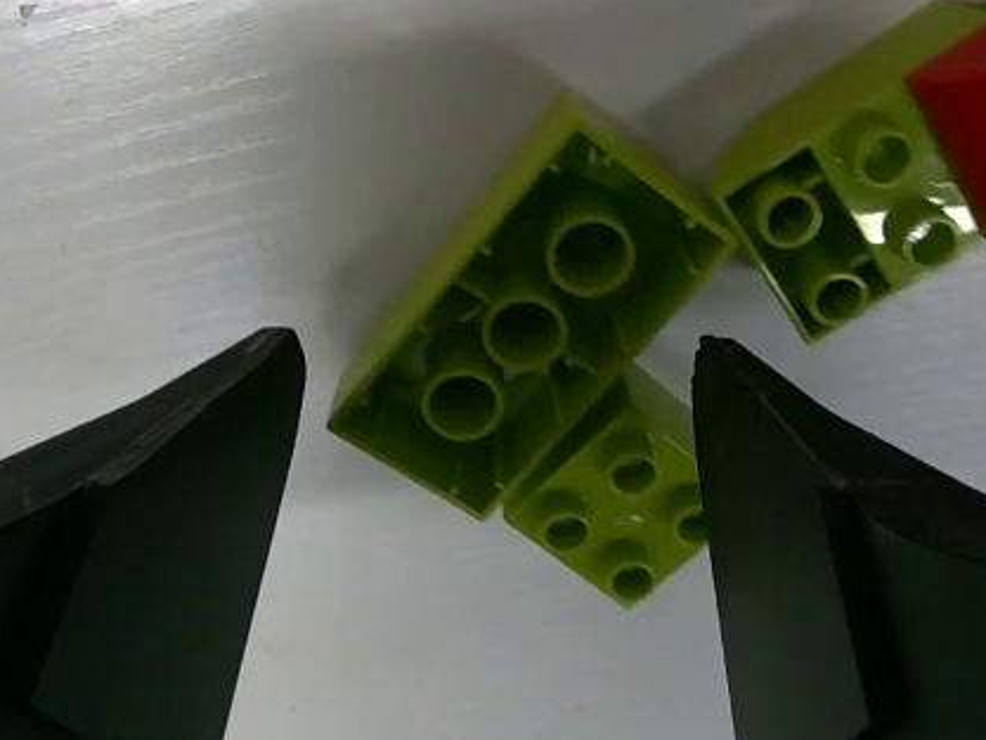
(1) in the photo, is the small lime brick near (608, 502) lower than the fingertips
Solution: Yes.
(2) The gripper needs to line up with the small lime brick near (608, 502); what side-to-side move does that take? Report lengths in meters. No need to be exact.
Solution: Approximately 0.02 meters to the right.
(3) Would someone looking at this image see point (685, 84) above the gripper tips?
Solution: Yes.
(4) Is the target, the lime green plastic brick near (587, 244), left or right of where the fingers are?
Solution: Right.
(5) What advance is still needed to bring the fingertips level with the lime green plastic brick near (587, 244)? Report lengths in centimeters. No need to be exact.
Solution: About 1 centimeter along the axis.
